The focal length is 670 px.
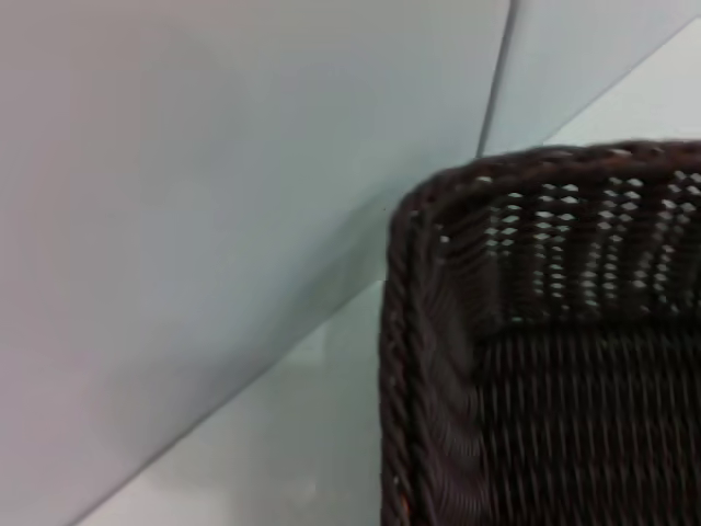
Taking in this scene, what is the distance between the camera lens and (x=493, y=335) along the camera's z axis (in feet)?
1.361

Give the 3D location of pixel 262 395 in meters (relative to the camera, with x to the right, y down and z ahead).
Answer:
(-0.043, 0.069, 0.357)

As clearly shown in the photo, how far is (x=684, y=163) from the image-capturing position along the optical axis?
1.115 ft

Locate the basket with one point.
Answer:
[548,363]

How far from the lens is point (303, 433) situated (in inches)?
13.81

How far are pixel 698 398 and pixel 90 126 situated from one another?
0.369 m

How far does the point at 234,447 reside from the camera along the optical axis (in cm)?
34.7

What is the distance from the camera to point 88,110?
0.545 feet

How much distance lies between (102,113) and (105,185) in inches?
0.97

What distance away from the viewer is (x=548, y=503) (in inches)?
14.37

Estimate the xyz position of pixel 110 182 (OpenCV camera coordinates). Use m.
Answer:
(-0.065, -0.023, 0.188)

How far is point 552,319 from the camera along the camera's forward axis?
16.37 inches

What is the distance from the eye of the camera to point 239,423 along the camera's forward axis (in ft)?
1.152
